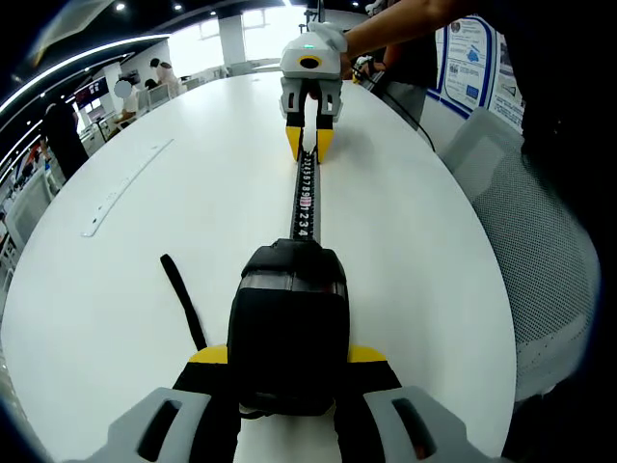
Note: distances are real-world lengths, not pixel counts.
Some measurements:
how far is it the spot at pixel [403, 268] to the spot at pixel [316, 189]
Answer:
12.7 cm
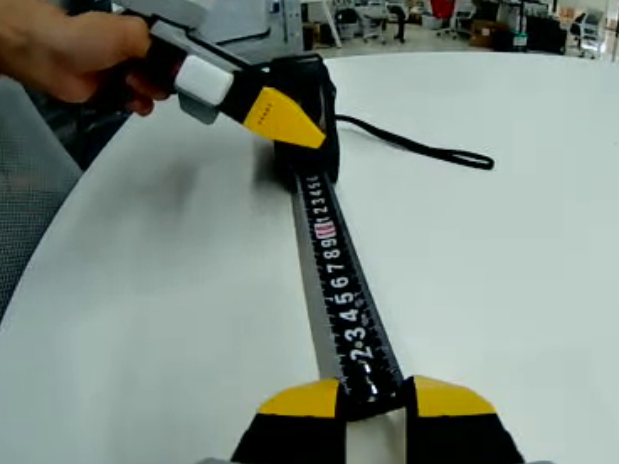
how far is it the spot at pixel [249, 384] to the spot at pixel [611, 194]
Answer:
28.1 cm
